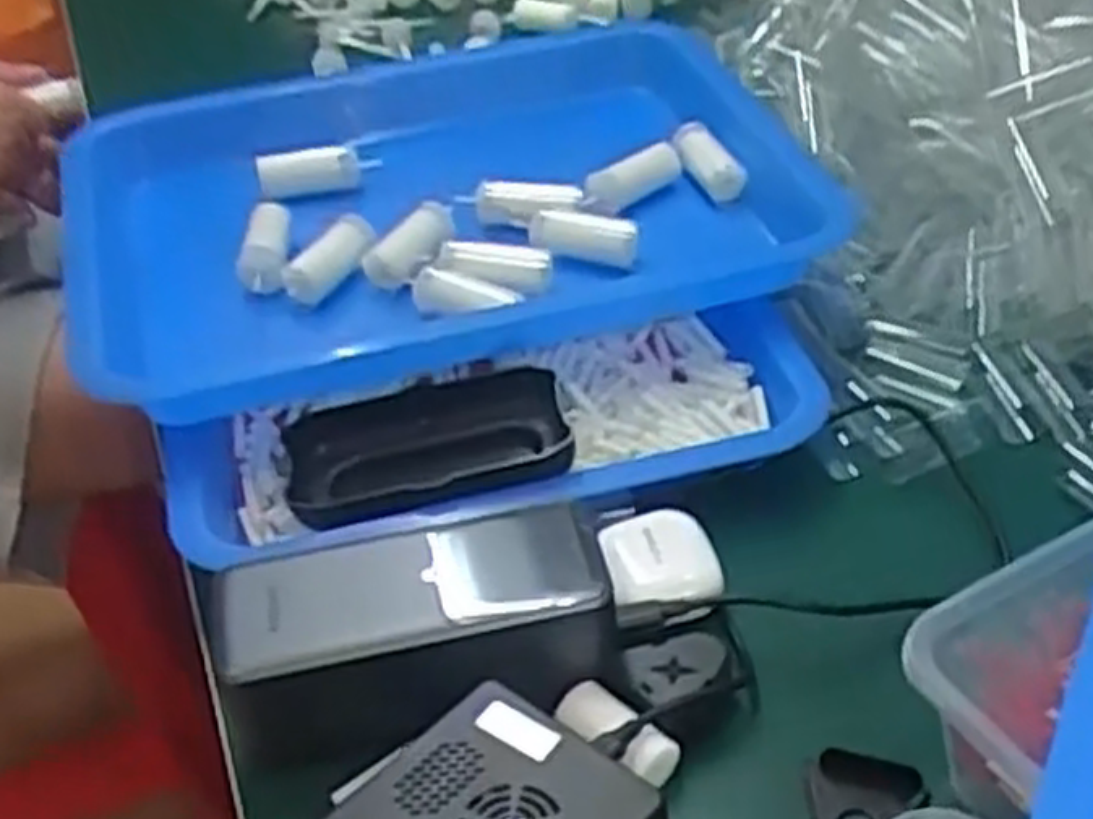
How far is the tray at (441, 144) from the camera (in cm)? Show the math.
Opposite edges: (71, 359), (846, 194)
Real span ≈ 39.0 cm
Span in the image = √((846 − 71)² + (359 − 194)²) = 792 px
Focal length ≈ 1230 px
Distance = focal length × real span ÷ span in the image = 1230 × 39.0 ÷ 792 = 60.6 cm
